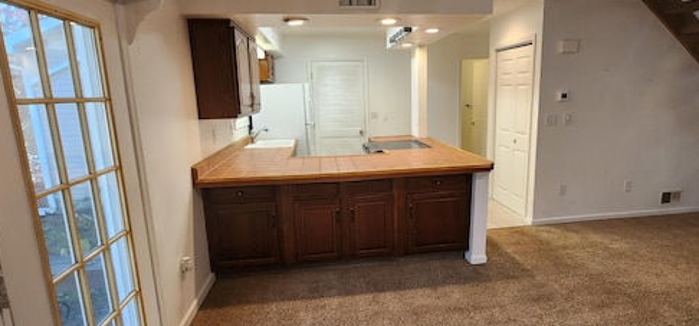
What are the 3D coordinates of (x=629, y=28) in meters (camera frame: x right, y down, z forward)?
(2.76, -1.33, 3.59)

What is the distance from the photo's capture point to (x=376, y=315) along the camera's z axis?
234 cm

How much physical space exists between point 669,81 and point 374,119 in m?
3.78

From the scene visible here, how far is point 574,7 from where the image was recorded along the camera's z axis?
11.5 feet

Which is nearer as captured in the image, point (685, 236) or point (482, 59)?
point (685, 236)

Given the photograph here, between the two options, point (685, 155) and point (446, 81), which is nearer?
point (685, 155)

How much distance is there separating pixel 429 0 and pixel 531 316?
2.18m

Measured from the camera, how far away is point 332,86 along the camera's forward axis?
19.8ft

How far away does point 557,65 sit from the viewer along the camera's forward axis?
11.8 feet

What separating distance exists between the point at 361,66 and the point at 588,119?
11.1 ft

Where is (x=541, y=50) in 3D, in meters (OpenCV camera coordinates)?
(1.85, -1.07, 3.56)

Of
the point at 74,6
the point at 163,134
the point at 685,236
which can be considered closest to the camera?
the point at 74,6

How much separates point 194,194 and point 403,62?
434 cm

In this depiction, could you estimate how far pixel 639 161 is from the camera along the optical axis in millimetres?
3841

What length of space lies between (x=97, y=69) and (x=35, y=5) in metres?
0.35

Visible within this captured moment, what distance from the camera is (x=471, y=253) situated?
117 inches

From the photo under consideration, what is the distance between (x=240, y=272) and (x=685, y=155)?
15.1 feet

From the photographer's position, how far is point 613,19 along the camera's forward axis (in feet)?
11.7

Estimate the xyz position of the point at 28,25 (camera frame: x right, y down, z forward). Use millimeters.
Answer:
(-992, -428, 1245)

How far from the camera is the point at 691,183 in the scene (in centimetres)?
394

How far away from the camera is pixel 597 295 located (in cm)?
244

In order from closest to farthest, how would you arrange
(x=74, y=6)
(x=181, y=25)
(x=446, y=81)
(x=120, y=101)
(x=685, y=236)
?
(x=74, y=6), (x=120, y=101), (x=181, y=25), (x=685, y=236), (x=446, y=81)

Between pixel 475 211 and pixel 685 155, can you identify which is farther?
pixel 685 155
